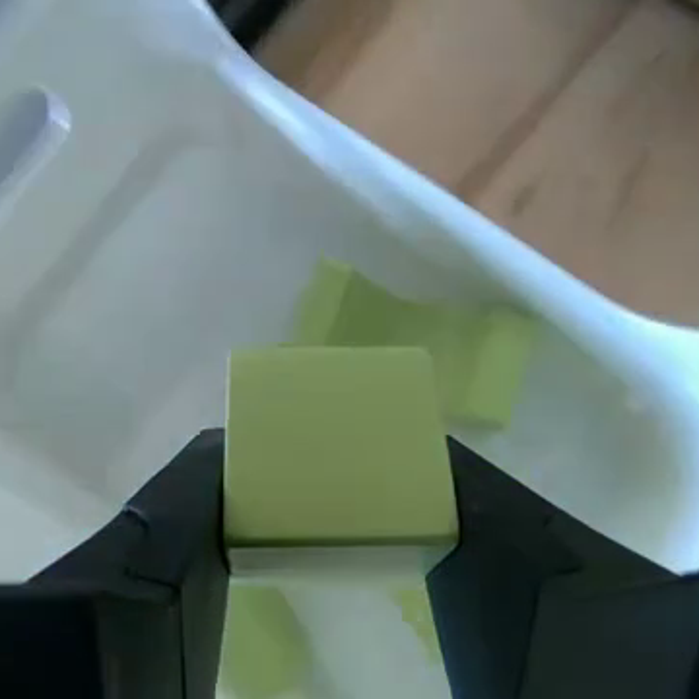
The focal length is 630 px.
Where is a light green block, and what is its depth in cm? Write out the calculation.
Location: (336, 472)
Edges: (226, 447), (445, 447)
Span in the image = 445 - 226 = 219 px
True span ≈ 3.0 cm
Depth = focal length * true span / span in the image = 630 * 3.0 / 219 = 8.6 cm
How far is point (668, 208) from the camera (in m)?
0.188
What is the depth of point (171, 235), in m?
0.216
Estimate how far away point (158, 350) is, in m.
0.211
